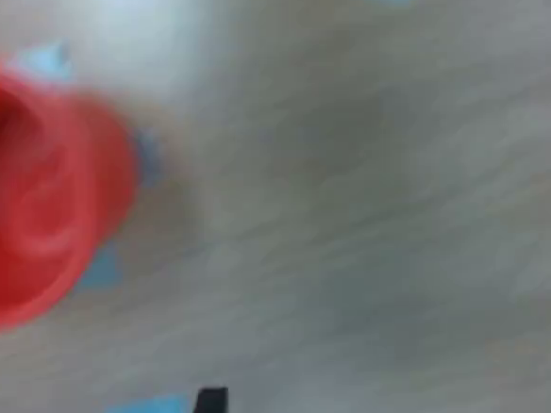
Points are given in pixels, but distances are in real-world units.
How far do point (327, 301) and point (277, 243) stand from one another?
3.8 centimetres

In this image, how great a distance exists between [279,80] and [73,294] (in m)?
0.148

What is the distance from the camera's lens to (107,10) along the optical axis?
0.257m

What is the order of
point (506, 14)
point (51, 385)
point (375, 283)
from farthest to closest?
point (51, 385), point (375, 283), point (506, 14)

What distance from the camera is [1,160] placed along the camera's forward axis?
26.9 cm

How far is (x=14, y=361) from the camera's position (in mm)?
301

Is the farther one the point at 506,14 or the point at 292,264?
the point at 292,264

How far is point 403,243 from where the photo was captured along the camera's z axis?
0.900ft

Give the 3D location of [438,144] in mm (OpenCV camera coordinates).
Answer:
(74, -28, 263)

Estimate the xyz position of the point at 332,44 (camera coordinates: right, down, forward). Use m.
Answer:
(0.025, -0.072, 0.255)

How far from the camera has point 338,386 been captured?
0.293m

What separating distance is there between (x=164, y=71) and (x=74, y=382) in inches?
6.57

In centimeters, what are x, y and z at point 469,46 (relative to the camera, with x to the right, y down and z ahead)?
(8.4, -6.9, 25.3)

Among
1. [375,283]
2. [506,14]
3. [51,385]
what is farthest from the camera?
[51,385]

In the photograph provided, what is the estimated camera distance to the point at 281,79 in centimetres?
26.0

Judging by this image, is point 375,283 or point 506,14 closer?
point 506,14

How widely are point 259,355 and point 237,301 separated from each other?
3.1 cm

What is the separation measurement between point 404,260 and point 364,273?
0.78 inches

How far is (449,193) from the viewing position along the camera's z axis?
0.268 m

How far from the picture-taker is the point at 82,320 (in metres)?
0.293

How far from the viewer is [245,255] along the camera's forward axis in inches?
11.02

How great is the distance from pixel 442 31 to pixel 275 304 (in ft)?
0.483

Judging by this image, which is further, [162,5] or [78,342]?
[78,342]
